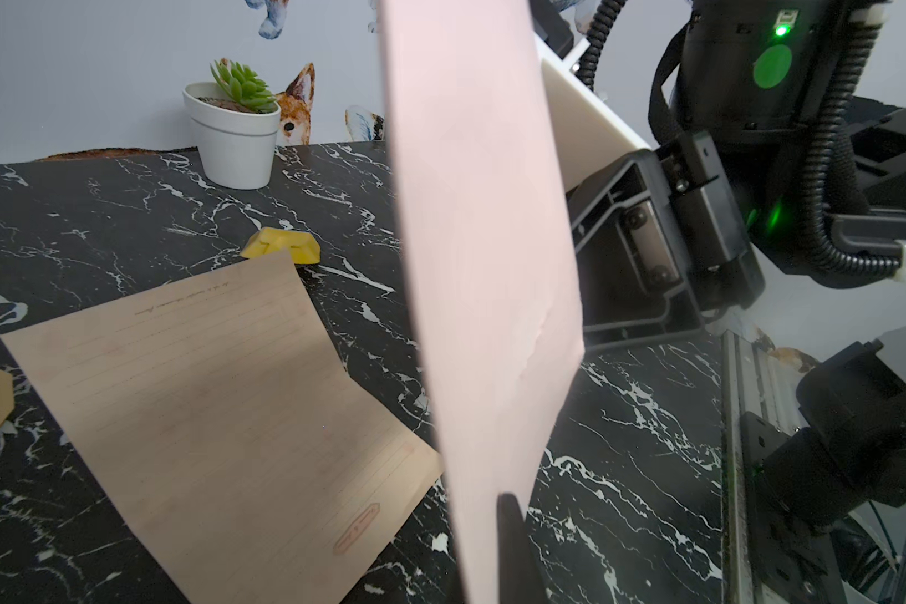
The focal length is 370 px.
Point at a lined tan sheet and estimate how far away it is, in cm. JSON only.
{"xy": [260, 471], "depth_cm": 22.6}
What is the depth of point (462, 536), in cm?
6.5
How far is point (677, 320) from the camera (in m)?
0.117
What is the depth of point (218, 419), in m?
0.223
